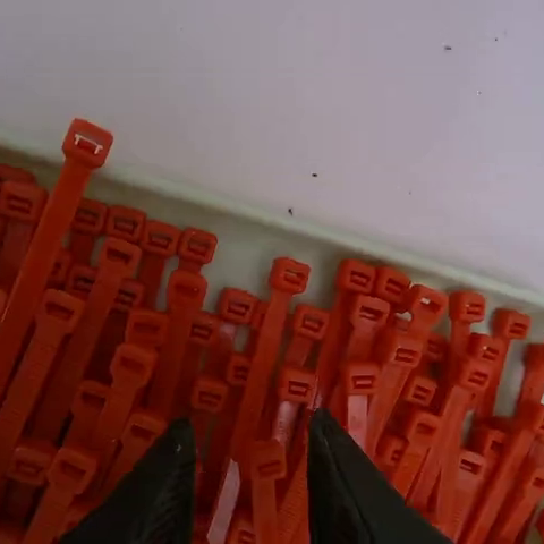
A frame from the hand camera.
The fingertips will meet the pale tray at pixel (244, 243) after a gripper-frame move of 0.2cm left, 2.8cm up and 4.2cm forward.
